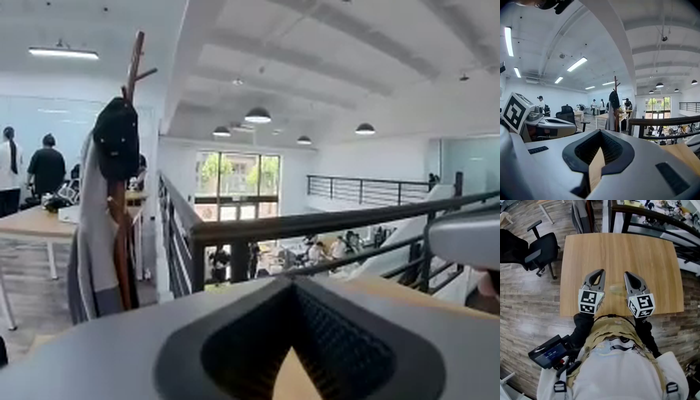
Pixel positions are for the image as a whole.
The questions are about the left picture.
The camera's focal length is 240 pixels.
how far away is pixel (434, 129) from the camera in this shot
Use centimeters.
439

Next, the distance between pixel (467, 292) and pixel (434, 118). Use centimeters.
473

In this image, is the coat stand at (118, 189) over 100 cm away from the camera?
no

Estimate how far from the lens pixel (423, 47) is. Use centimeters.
321

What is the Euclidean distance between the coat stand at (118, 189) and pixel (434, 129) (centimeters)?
616

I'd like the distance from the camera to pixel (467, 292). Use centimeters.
144

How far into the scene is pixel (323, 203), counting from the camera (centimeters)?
618

